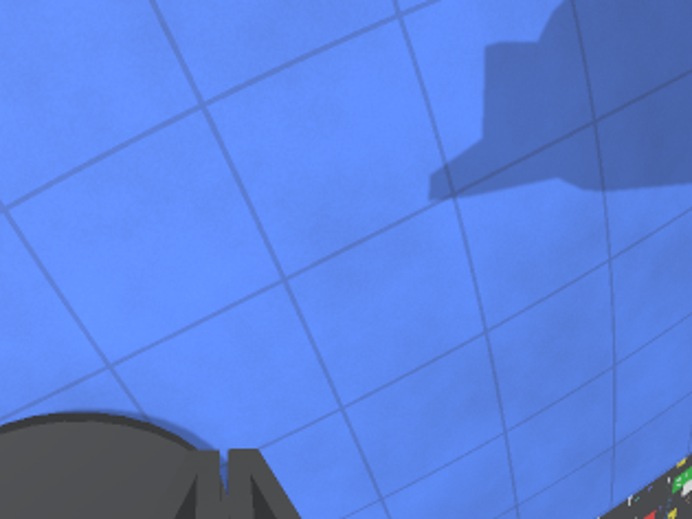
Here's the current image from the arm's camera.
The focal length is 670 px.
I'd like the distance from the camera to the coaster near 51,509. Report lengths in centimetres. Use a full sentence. The coaster near 51,509 has a depth from the camera of 16.8 cm.
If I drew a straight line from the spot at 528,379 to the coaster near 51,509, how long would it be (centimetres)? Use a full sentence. The distance separating the spot at 528,379 and the coaster near 51,509 is roughly 15.7 cm.
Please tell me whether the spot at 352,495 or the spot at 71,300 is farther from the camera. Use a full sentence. In terms of distance to the camera, between the spot at 352,495 and the spot at 71,300 the larger belongs to the spot at 352,495.
